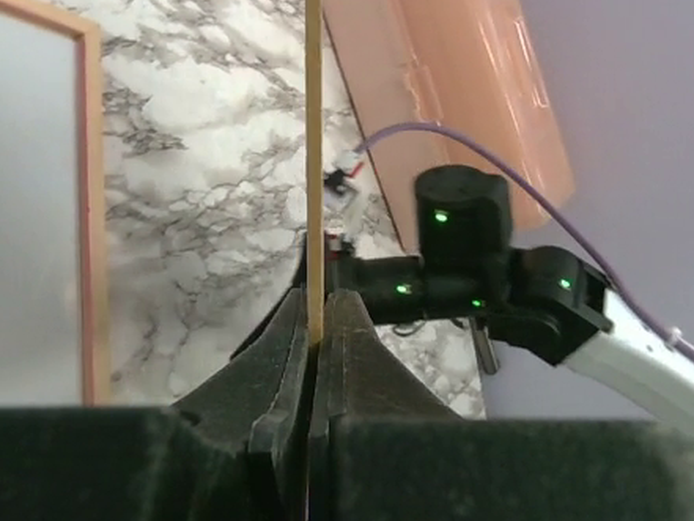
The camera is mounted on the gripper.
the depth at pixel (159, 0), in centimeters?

around 59.8 centimeters

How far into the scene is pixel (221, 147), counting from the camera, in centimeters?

around 63.0 centimeters

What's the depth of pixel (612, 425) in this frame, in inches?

around 1.3 inches

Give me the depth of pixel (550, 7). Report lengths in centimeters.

around 95.4 centimeters

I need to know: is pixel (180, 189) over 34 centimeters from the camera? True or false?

true

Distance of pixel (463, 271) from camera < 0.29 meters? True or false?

false

